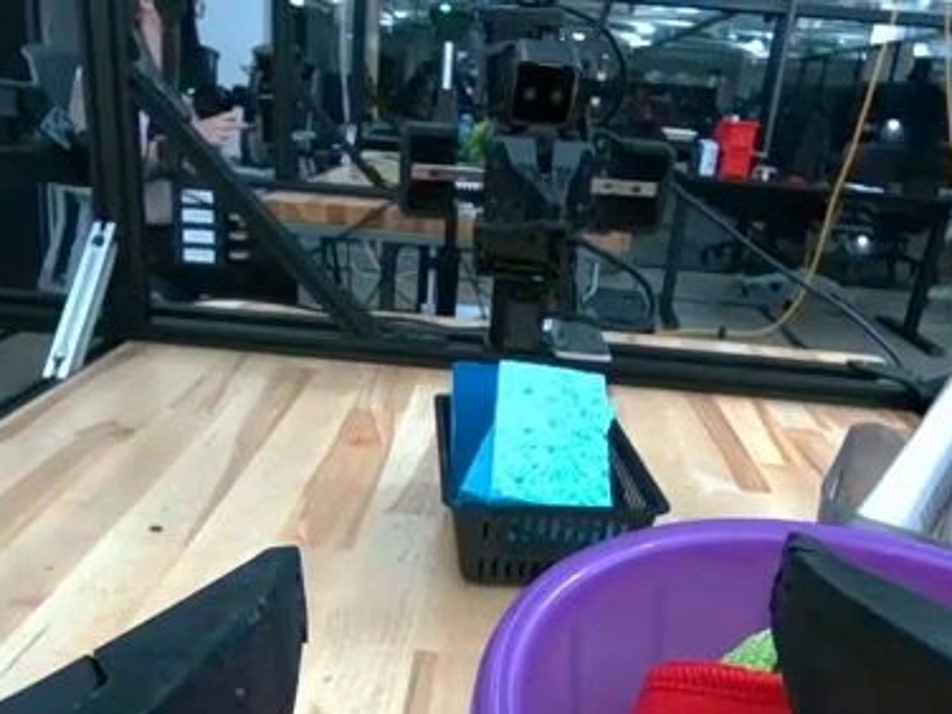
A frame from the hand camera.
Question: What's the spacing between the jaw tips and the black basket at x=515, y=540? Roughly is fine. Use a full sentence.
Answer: The black basket is located 12 inches from the end effector's fingertips.

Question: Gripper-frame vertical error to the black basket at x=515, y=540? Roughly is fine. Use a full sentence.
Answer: The TCP, moving up or down in the end effector's frame to center on the black basket at x=515, y=540, needs to go 5 inches down.

